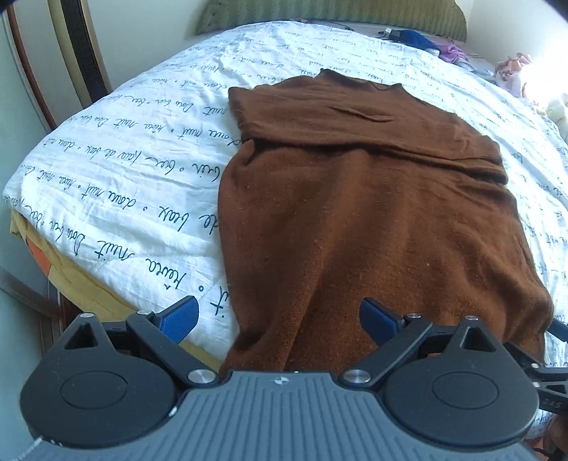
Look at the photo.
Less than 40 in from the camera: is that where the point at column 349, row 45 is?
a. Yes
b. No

a

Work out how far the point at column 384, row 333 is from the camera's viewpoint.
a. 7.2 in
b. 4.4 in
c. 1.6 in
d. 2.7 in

b

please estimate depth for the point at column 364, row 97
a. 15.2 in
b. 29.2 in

a

